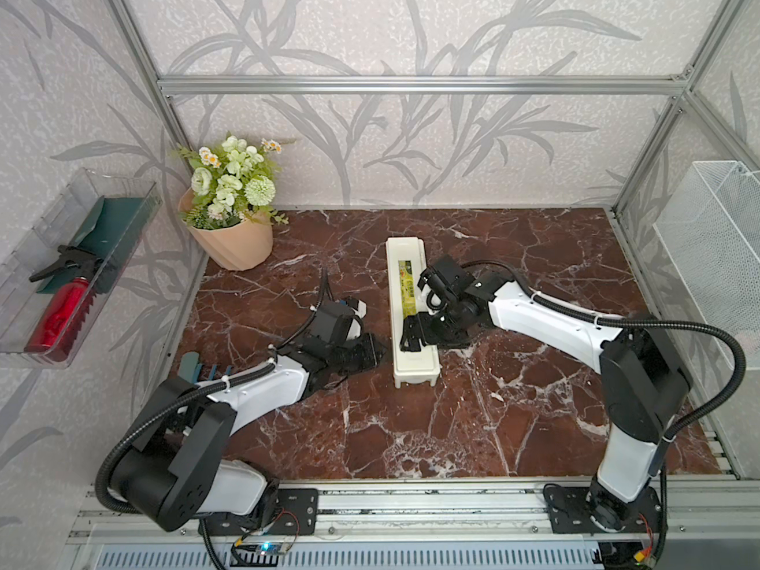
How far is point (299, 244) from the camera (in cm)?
115.1
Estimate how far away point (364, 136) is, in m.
1.095
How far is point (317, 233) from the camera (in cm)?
117.8
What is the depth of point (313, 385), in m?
0.658
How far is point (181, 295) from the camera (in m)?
1.107
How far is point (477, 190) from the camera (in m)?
1.234
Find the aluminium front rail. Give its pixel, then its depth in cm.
(689, 513), 76.4 cm
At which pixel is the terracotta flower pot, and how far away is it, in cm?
(247, 244), 97.0 cm
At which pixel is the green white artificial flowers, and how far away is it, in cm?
(232, 185), 88.0 cm
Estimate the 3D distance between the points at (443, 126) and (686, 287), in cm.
63.5
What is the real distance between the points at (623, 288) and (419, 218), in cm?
55.8
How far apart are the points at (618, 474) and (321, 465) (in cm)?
50.8
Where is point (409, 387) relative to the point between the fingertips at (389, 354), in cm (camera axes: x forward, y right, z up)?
1.6, 4.1, -7.4
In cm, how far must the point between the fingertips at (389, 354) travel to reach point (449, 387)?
14.7
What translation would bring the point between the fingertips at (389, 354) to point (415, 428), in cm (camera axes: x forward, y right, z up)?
-4.0, 5.2, -13.6
